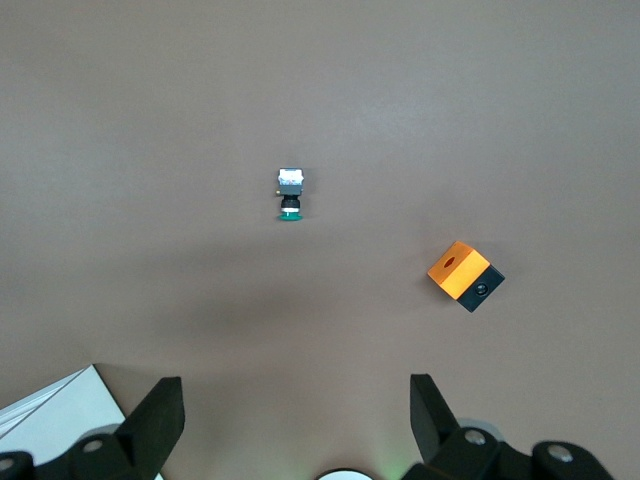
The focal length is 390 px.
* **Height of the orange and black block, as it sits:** 8 centimetres.
